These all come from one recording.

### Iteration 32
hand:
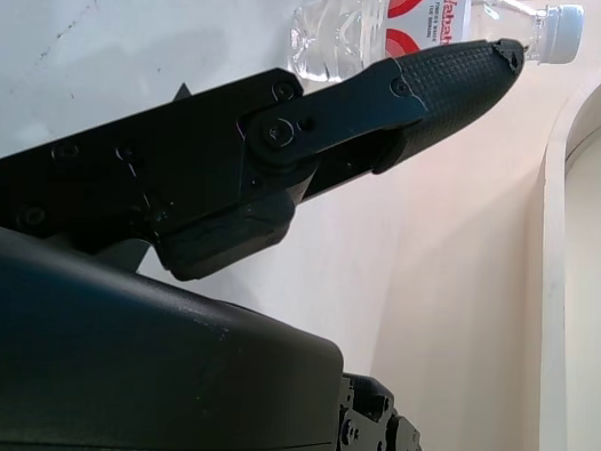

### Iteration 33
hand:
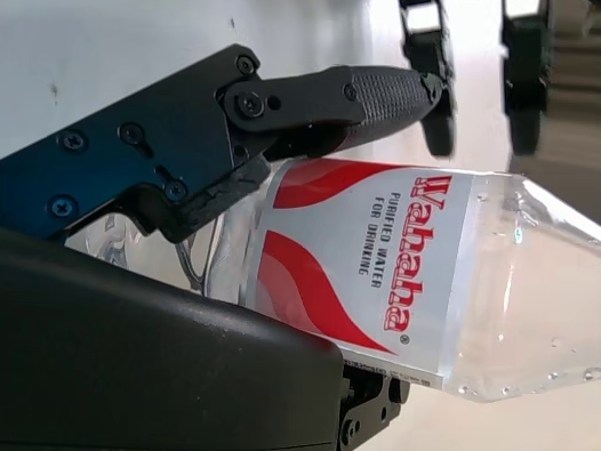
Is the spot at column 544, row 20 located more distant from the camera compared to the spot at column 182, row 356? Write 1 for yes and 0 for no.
1
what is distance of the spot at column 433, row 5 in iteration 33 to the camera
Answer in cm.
25.1
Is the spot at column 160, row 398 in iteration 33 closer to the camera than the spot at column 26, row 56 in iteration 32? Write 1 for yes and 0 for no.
1
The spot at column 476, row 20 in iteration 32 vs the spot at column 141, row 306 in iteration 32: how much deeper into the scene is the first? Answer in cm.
20.4
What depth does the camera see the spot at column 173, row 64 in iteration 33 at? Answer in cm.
17.3
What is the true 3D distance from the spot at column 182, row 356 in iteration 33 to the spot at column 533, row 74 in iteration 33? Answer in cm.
25.5
